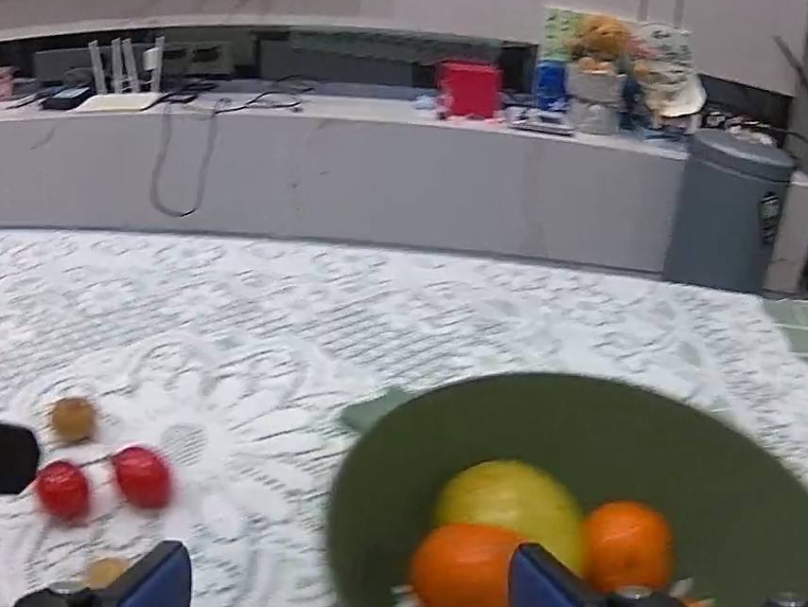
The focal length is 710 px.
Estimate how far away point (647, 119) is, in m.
1.60
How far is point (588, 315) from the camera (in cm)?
53.6
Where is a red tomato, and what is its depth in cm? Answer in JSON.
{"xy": [144, 477], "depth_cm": 32.8}
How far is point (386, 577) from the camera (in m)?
0.28
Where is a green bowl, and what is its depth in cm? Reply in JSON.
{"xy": [753, 533], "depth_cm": 26.3}
